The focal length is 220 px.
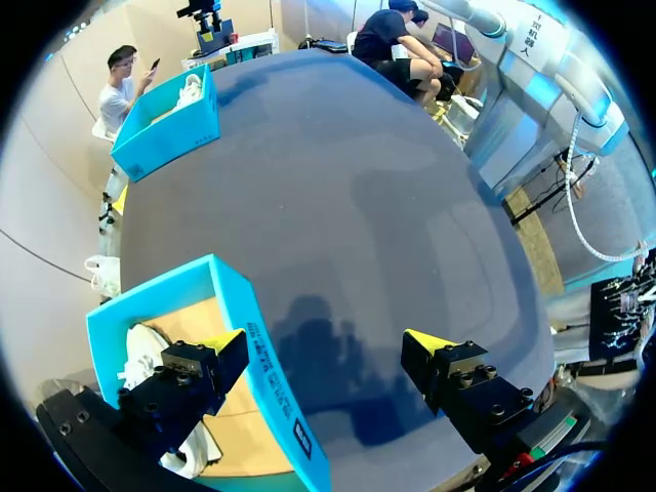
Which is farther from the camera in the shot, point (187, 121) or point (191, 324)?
point (187, 121)

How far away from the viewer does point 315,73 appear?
62.8cm

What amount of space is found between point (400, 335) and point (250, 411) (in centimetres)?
28.6

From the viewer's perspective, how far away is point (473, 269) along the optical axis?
378 millimetres

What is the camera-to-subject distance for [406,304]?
1.149 ft

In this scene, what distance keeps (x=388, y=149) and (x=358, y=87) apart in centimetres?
33.9

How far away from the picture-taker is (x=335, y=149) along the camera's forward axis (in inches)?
18.39

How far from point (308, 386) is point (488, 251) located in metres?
0.46

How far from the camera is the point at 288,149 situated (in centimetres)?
46.2

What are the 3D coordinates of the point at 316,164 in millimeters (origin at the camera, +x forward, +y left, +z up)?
(447, 22, 188)

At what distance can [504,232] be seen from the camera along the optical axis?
41.5 centimetres

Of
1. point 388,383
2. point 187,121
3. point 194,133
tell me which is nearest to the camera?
point 388,383

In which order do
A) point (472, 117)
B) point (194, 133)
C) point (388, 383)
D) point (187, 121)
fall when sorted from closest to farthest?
point (388, 383), point (187, 121), point (194, 133), point (472, 117)

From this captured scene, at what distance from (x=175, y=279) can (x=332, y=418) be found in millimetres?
316

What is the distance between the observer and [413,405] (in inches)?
11.27

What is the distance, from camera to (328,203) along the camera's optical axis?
413 mm

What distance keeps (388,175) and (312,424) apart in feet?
1.68

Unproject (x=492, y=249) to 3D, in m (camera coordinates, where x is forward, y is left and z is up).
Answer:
(0.396, -0.387, 0.003)

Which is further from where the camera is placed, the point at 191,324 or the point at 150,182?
the point at 150,182

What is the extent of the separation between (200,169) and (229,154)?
0.08 metres

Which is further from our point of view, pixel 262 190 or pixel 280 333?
pixel 262 190

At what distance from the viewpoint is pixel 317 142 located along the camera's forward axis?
472 millimetres

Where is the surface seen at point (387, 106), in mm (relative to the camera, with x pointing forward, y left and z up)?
(554, -195, 457)
